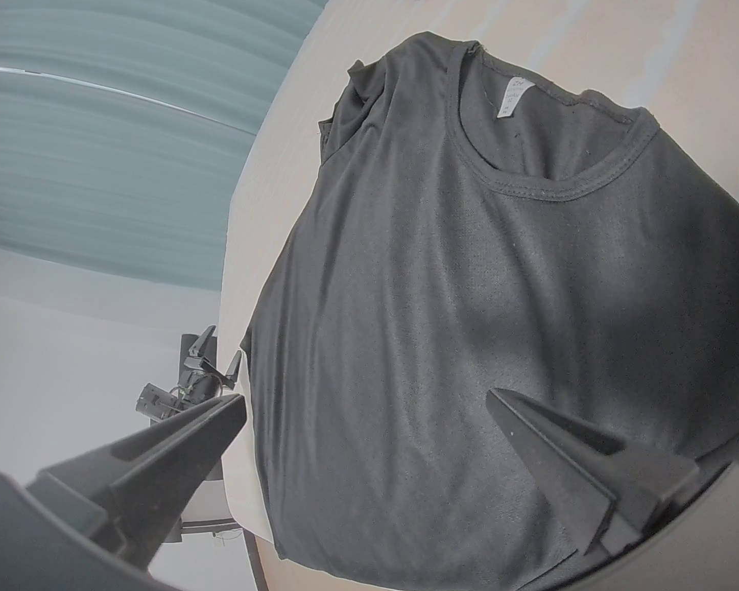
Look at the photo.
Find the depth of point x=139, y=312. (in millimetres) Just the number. 1889
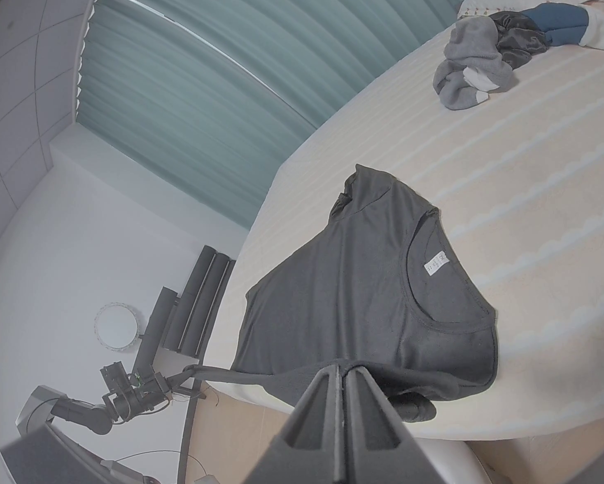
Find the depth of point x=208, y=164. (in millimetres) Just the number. 2192
